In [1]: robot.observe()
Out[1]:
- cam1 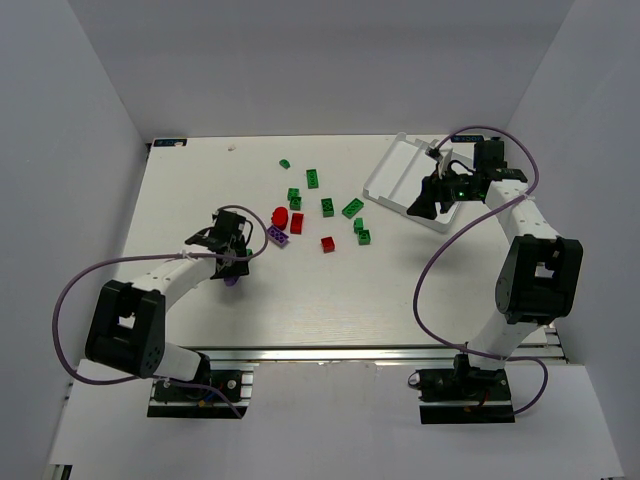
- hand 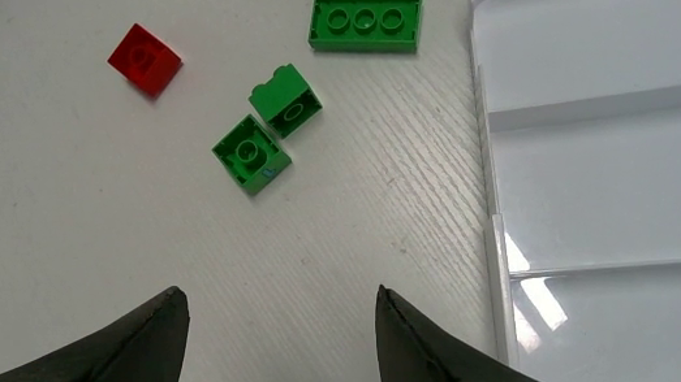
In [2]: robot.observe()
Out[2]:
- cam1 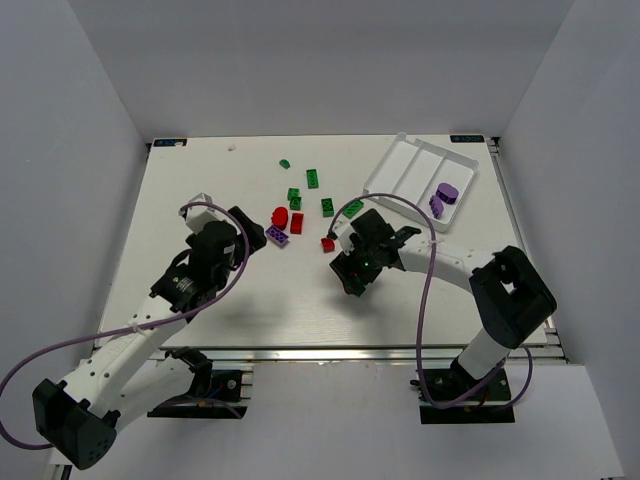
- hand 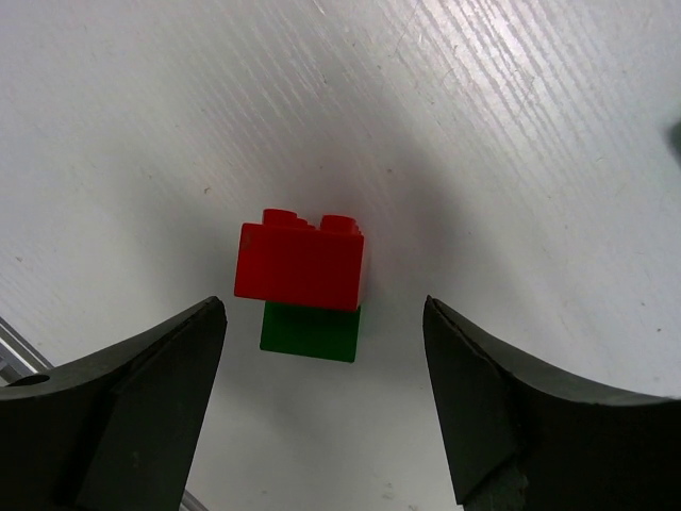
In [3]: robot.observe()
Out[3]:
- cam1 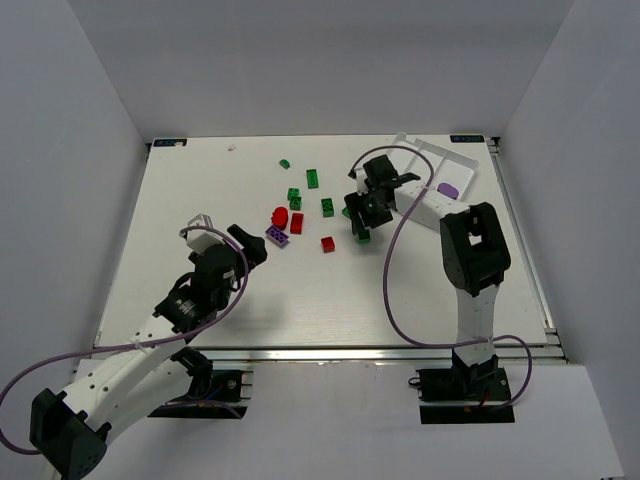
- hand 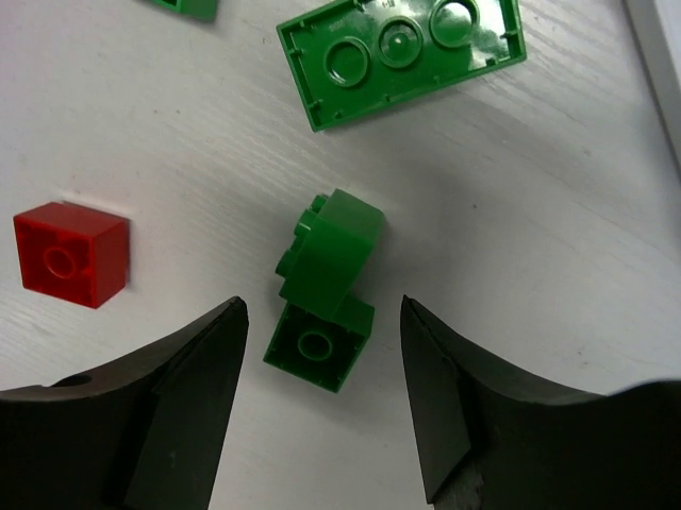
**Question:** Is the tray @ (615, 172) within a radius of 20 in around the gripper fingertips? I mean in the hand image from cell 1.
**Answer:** yes

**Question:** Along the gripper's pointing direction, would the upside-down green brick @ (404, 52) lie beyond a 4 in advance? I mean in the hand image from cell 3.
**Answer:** no

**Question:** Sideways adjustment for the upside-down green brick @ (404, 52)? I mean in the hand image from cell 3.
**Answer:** 1.0 in to the right

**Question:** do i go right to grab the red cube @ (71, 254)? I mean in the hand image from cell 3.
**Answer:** no

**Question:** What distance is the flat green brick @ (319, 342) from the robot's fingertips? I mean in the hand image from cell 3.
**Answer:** roughly 0.6 in

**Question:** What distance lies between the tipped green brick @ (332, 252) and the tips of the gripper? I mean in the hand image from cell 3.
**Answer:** roughly 1.2 in

